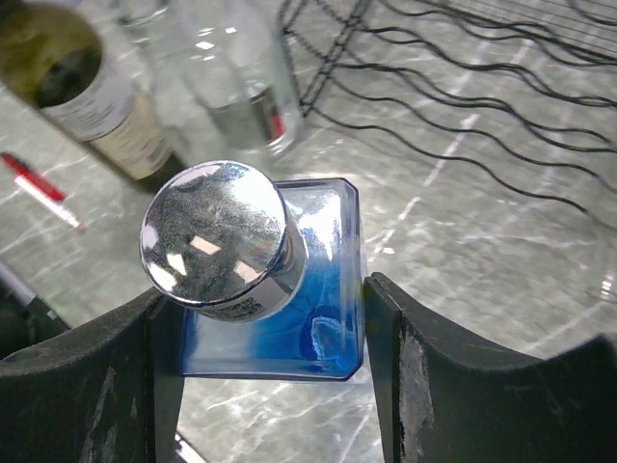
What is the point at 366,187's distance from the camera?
0.433 meters

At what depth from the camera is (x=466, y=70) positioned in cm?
46.0

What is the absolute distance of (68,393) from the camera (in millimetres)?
66

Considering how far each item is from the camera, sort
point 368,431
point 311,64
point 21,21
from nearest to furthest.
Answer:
1. point 21,21
2. point 368,431
3. point 311,64

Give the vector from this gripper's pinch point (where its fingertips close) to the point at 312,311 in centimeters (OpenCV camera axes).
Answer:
(1.1, 0.6, -2.5)

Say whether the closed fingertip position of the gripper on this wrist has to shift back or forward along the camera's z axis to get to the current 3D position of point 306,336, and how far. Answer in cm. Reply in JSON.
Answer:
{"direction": "back", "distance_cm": 2.7}

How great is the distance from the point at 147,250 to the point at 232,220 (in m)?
0.021

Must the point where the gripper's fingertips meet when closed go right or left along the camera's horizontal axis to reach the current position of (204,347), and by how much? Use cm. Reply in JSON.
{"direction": "left", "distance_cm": 2.2}

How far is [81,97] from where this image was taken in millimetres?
288

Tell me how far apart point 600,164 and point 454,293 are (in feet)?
0.648

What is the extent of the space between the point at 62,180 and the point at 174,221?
17.73 inches

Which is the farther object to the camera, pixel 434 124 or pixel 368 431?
pixel 434 124

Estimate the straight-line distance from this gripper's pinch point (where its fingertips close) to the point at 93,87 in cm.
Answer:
23.3

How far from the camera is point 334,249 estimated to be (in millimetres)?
130

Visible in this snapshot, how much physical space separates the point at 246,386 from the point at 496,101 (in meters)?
0.387

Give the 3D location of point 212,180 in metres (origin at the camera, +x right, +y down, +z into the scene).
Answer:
(-0.023, -0.012, 0.100)

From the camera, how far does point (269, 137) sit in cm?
40.4

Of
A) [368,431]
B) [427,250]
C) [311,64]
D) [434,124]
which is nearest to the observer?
[368,431]

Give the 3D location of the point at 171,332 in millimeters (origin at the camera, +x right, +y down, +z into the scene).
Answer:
(-39, 28, 117)

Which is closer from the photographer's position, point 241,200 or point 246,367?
point 241,200

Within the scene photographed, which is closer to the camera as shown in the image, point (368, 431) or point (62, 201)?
point (368, 431)

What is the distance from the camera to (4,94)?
51.1cm

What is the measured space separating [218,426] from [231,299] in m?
0.340

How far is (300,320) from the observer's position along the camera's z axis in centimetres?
12.4

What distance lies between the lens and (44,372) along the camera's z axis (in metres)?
0.061

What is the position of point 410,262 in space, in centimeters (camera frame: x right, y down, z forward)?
(9.8, 3.0, 40.7)
